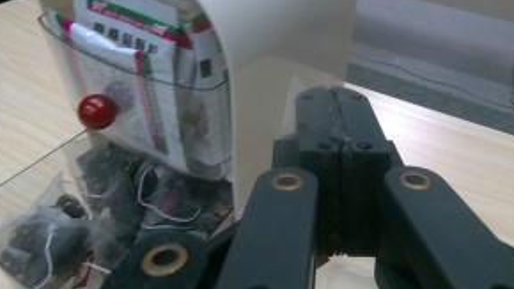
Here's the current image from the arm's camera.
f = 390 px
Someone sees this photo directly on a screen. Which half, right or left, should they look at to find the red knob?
Left
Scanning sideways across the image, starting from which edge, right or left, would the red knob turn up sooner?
Left
